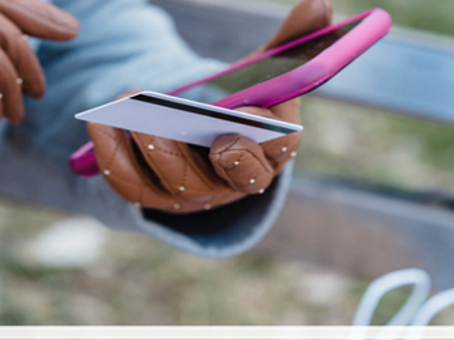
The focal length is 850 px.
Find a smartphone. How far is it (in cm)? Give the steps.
Position in the image: (276, 71)
Opposite edges: (69, 162), (389, 21)
Size in pixels = sqrt((389 - 69)^2 + (162 - 21)^2) = 350 px
Physical size: about 15.5 cm
Depth = focal length * physical size / size in pixels = 850 * 15.5 / 350 = 37.6 cm
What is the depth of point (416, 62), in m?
0.57
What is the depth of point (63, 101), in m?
0.53
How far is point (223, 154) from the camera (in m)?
0.36
